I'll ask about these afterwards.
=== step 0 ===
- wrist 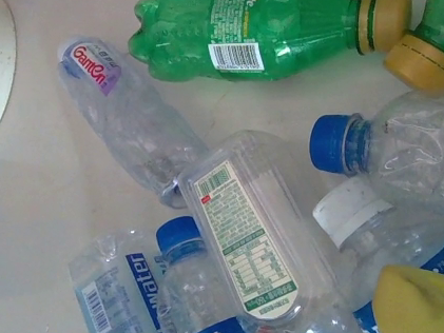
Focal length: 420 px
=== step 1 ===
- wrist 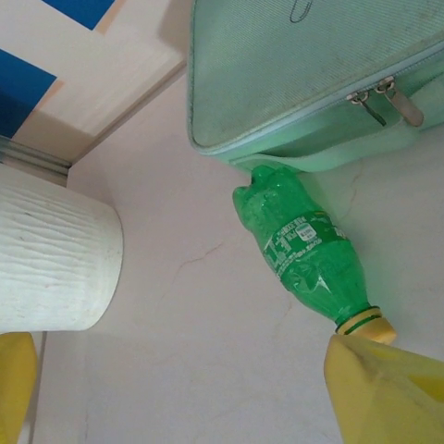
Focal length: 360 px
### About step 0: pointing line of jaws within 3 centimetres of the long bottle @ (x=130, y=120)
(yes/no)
no

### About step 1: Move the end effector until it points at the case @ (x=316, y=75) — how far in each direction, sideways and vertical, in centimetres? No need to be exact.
right: 9 centimetres; up: 5 centimetres

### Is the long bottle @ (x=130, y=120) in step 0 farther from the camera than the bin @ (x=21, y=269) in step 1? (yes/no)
no

